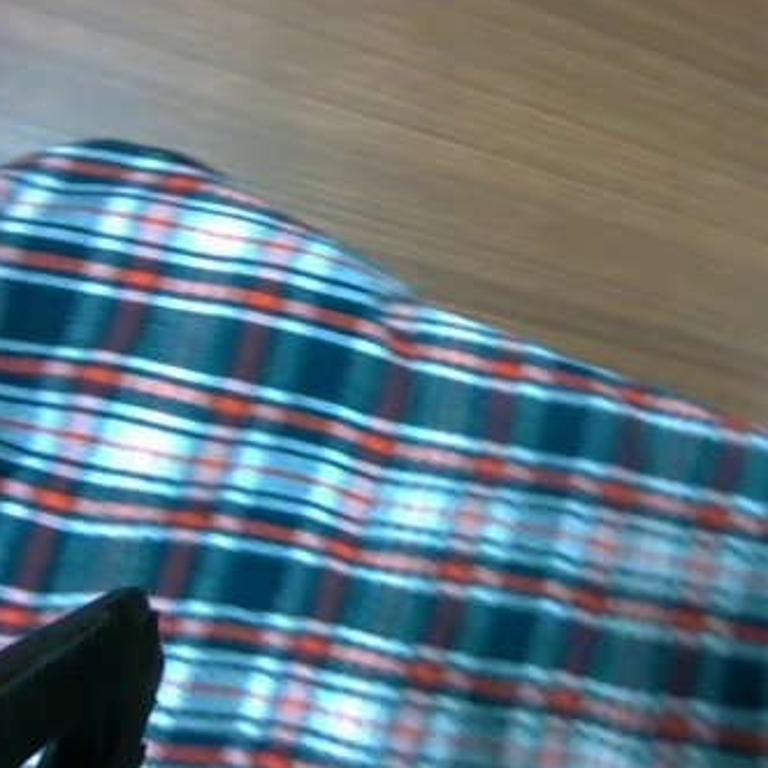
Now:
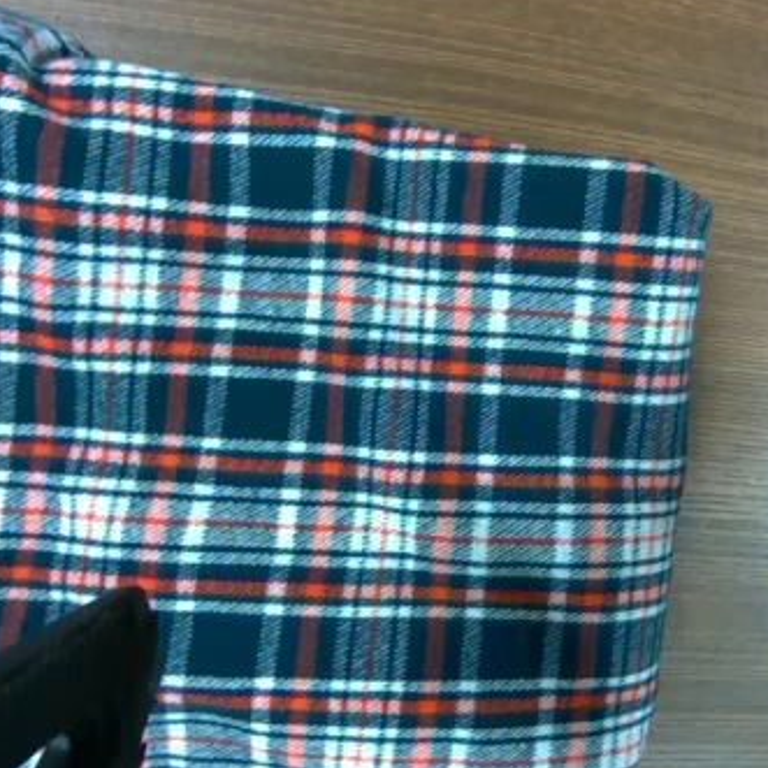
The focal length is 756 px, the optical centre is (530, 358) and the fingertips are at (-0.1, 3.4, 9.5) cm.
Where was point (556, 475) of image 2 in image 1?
[763, 731]
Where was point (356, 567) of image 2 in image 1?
out of view
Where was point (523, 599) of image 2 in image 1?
out of view
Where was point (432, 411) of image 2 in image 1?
[662, 656]
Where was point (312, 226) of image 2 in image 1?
[585, 475]
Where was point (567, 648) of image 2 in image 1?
out of view
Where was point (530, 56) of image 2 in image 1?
[741, 328]
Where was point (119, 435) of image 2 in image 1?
[381, 640]
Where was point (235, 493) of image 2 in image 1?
[478, 710]
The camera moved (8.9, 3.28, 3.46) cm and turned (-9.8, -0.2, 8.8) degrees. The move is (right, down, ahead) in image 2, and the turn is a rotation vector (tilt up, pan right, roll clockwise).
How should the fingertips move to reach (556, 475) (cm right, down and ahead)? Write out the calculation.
Same point in image 1: (763, 731)
Lens distortion: small
With the camera's turn undone = (763, 731) rotated by (9.8, 0.2, -8.8) degrees = (793, 545)
Shift in x = 793 - 556 = 237 px
Pixels from centre = 793 - 530 = 263 px
Depth = (focal length · move right - pixels from centre · move ahead) / shift = (756 · 8.9 - 263 · 3.46) / 237 = (6728.4 - 909.98) / 237 = 5818.42 / 237 = 24.6 cm
Right of the camera = (x - centre x) · depth / focal length = (556 - 530) · 24.6 / 756 = 0.8 cm
Down from the camera = (y - centre y) · depth / focal length = (475 - 358) · 24.6 / 756 = 3.8 cm
Offset = (right, down, depth) - fingertips = (0.8, 3.8, 24.6) - (-0.1, 3.4, 9.5) = (0.9, 0.4, 15.1) cm
Would the fingertips close on that exact spot? no
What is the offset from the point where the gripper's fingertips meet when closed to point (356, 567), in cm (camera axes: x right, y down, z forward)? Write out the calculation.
Same point in image 1: out of view, so can't triangulate
Depth by eye ≈ 23.5 cm
Right of the camera = (x - centre x) · depth / focal length = (356 - 530) · 23.5 / 756 = -5.4 cm
Down from the camera = (y - centre y) · depth / focal length = (567 - 358) · 23.5 / 756 = 6.5 cm
Offset = (right, down, depth) - fingertips = (-5.4, 6.5, 23.5) - (-0.1, 3.4, 9.5) = (-5.3, 3.1, 14.0) cm
Would the fingertips close on that exact spot? no
